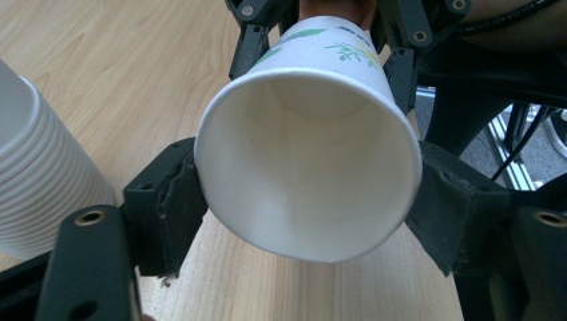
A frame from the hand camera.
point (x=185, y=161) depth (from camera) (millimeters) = 85
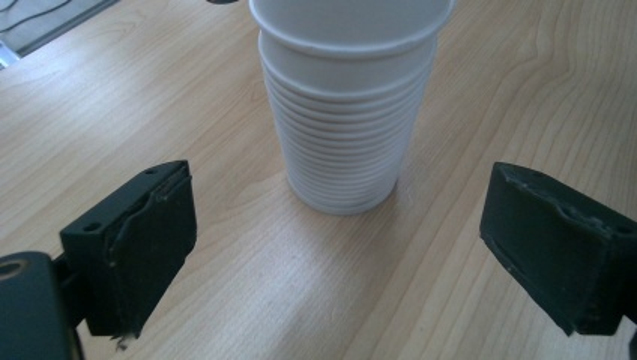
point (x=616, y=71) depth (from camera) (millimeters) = 250
